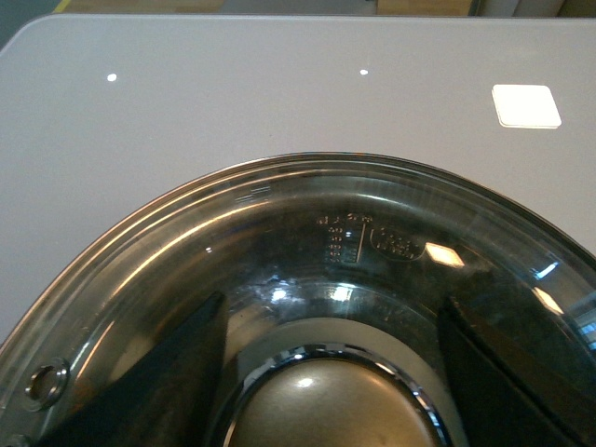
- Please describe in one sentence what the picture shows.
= The picture shows a close view of a round glass lid with a metal rim and a shiny knob, positioned between two dark gripper fingers above a pale, glossy surface.
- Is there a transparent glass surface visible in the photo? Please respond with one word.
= Yes
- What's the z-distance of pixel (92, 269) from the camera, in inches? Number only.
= 5.7
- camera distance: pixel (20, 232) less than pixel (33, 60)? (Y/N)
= Y
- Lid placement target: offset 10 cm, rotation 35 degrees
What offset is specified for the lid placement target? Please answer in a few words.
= 10 cm
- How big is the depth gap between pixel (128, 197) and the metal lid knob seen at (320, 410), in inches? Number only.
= 10.5
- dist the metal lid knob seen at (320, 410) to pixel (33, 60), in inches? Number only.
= 23.0
